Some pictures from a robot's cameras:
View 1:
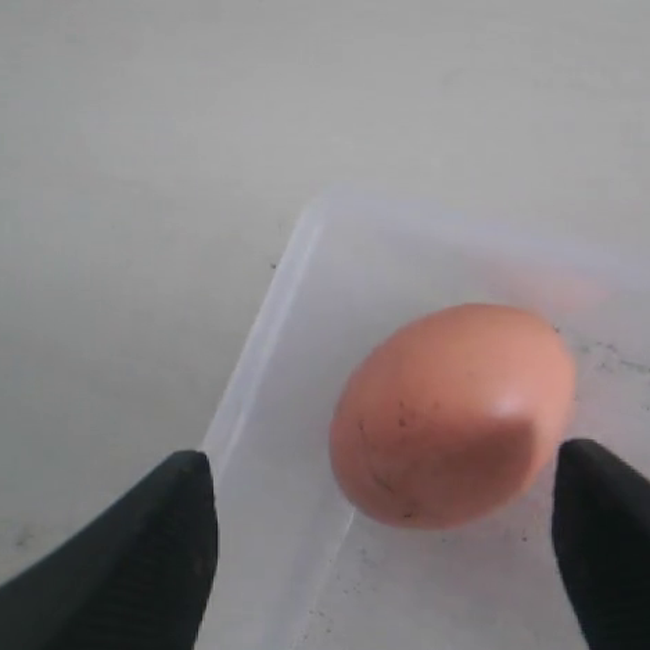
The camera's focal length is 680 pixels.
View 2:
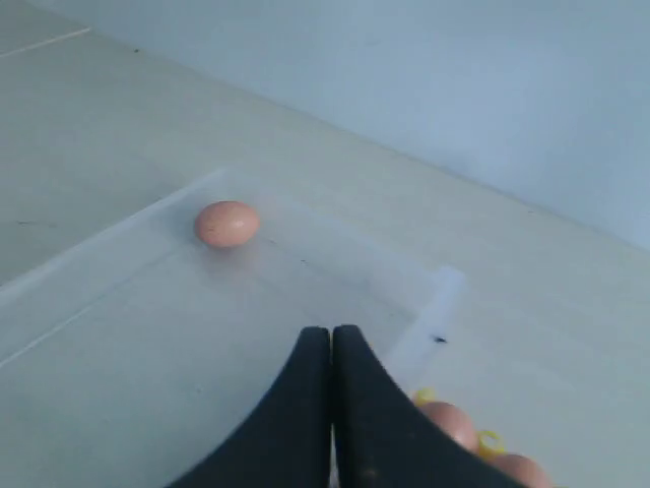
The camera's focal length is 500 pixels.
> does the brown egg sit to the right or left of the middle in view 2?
Left.
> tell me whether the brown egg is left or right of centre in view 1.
Right.
